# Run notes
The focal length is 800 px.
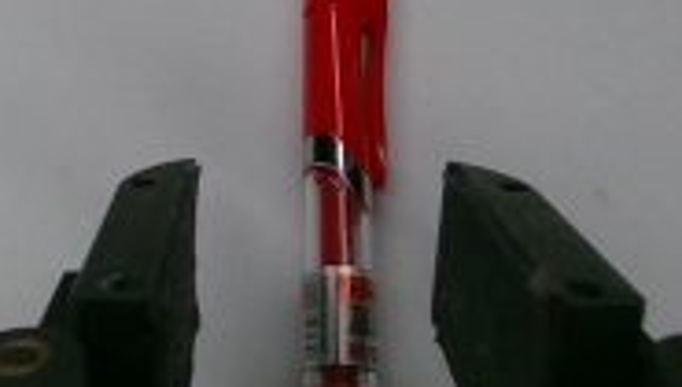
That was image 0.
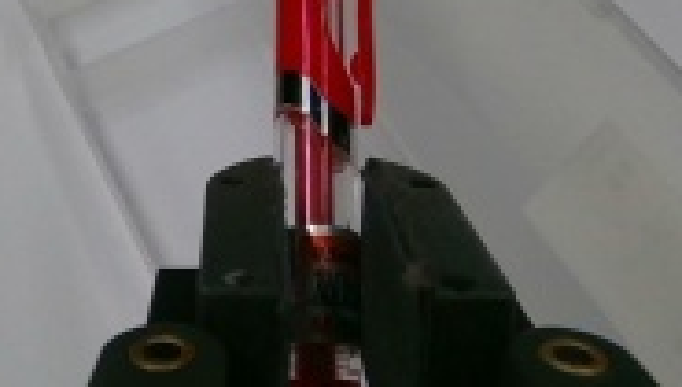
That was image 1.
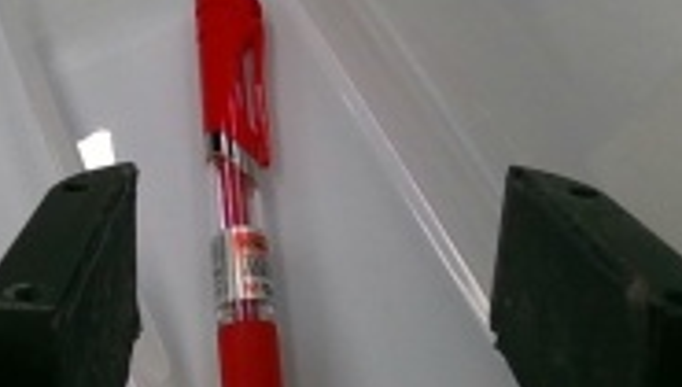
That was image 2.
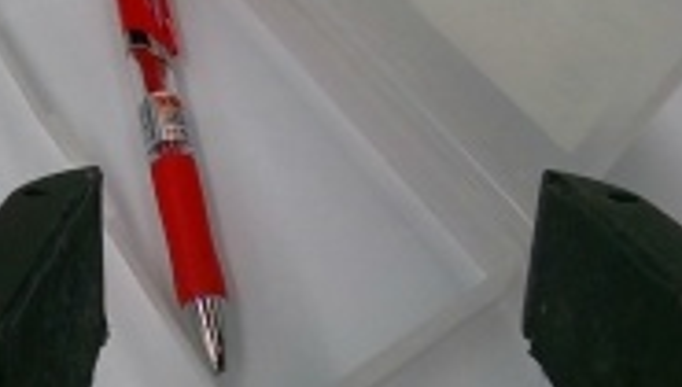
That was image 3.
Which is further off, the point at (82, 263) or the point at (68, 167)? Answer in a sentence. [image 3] That's the point at (68, 167).
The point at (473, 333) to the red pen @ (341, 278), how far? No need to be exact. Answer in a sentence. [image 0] That's roughly 4 centimeters.
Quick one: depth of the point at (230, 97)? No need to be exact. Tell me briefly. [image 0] Maybe 15 centimeters.
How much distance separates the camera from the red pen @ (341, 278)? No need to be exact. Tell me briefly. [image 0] 12 centimeters or so.
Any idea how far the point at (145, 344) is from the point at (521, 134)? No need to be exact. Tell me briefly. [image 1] Approximately 14 centimeters.
